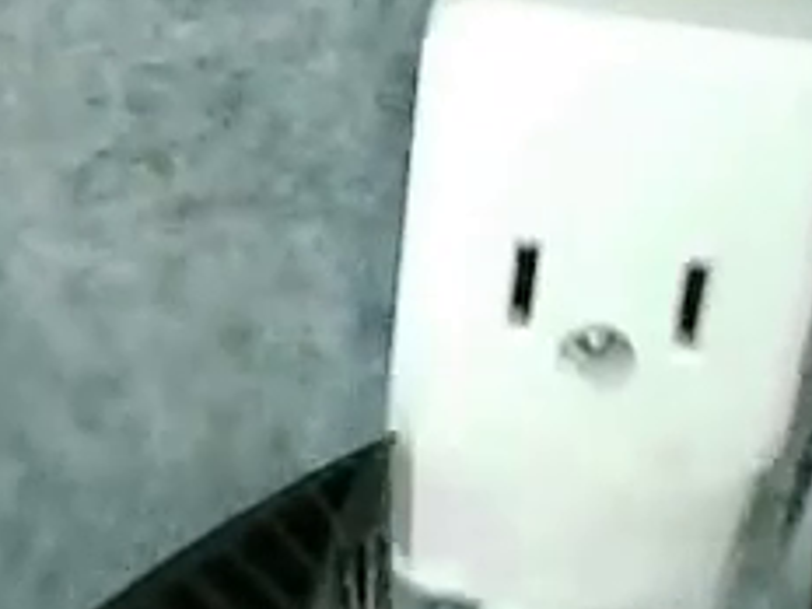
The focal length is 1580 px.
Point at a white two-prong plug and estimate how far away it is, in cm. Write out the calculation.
Location: (631, 138)
Opposite edges: (401, 296), (808, 343)
Apparent size = √((808 − 401)² + (343 − 296)²) = 410 px
Actual size ≈ 2.9 cm
Distance from the camera = focal length × actual size / apparent size = 1580 × 2.9 / 410 = 11.2 cm
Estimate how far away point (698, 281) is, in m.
0.11
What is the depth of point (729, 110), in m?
0.10
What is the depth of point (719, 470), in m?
0.12
